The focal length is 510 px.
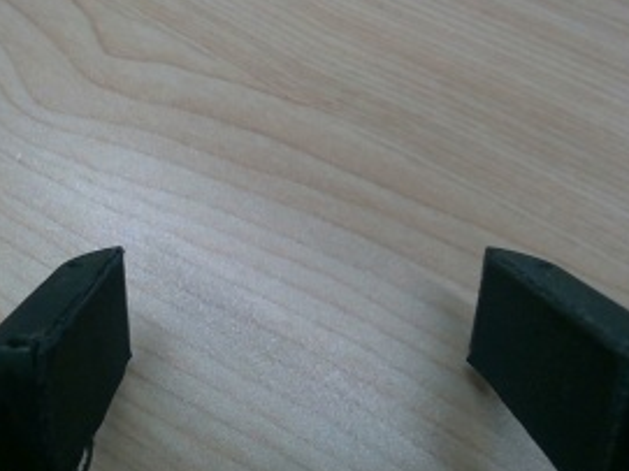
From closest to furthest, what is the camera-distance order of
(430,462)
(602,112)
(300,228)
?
(430,462) < (300,228) < (602,112)

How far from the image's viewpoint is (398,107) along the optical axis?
5.45 inches

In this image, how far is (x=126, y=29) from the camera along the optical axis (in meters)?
0.145

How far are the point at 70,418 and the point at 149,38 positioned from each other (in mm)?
115

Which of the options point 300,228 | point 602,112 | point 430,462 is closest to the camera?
point 430,462

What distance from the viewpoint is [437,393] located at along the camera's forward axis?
0.106 metres

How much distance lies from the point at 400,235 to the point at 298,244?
0.95 inches

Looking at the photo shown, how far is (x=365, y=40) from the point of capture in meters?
0.149

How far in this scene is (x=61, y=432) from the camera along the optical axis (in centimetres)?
6.3

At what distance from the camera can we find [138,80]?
13.6 cm

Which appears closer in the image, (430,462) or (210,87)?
(430,462)

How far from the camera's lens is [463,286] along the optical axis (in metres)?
0.117

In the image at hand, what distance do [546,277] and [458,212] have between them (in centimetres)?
4.5

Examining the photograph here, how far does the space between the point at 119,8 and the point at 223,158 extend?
0.065 meters

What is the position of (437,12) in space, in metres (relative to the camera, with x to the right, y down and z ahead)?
(0.036, -0.066, 0.156)

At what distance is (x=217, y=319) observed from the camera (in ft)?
0.357

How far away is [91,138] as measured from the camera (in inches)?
4.99

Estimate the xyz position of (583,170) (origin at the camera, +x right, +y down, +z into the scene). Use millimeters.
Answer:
(67, -16, 134)

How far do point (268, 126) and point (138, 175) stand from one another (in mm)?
36

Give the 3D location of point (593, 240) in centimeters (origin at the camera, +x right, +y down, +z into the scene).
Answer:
(6.4, 0.1, 12.5)

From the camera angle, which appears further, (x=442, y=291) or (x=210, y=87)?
(x=210, y=87)

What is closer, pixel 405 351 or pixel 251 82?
pixel 405 351
